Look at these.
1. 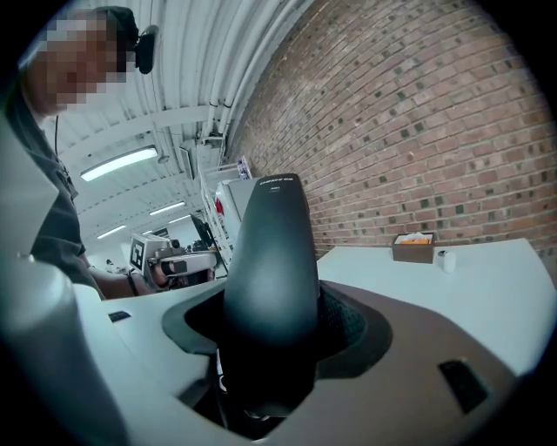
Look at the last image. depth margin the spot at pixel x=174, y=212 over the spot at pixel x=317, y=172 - 133 inches
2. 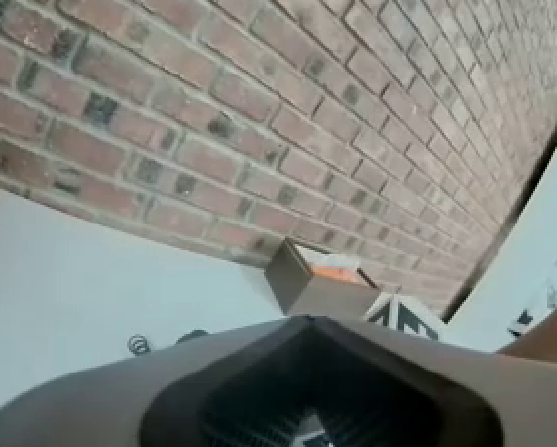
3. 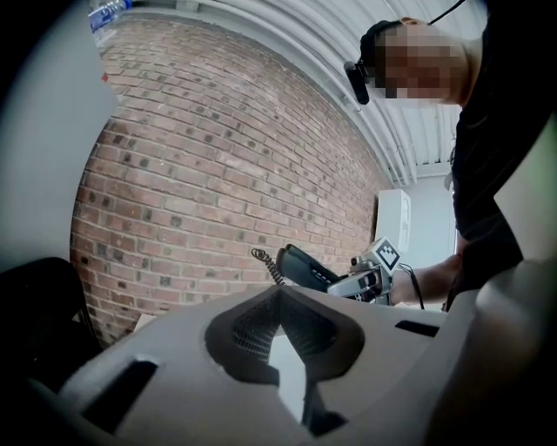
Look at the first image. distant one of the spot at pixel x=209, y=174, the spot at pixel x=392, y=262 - the spot at pixel x=209, y=174
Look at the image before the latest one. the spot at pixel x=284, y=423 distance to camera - 4 inches
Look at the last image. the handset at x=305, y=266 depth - 8 inches
